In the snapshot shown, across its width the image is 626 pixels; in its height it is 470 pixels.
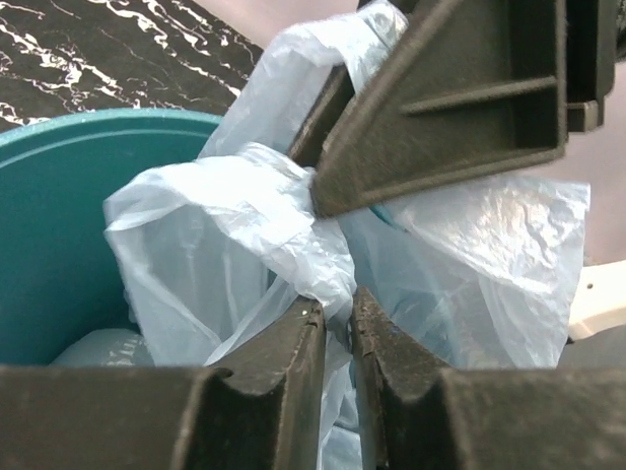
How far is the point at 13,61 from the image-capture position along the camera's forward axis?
0.522m

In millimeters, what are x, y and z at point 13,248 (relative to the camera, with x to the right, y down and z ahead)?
(-142, 6, 218)

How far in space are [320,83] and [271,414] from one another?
112 mm

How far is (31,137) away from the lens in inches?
7.49

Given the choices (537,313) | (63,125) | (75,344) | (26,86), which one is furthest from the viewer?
(26,86)

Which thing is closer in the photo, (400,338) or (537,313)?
(400,338)

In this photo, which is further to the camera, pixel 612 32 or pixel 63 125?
pixel 63 125

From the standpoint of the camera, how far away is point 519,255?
0.147 metres

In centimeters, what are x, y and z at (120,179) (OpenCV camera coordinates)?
(-10.0, -2.9, 23.5)

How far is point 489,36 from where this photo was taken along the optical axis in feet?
0.414

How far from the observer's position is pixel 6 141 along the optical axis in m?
0.184

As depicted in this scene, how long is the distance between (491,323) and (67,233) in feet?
0.717

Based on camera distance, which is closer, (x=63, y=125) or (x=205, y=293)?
(x=205, y=293)

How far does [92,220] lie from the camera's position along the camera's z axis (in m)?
0.252

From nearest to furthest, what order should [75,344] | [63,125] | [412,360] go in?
[412,360]
[63,125]
[75,344]

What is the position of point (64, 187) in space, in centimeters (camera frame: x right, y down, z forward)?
(-11.8, -2.3, 21.7)

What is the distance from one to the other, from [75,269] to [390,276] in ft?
0.676

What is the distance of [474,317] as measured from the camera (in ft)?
0.524

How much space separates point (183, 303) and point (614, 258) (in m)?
0.800

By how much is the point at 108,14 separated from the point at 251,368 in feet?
2.199

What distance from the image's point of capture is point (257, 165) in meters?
0.131

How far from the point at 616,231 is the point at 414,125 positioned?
0.735 metres

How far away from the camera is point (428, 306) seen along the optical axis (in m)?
0.166
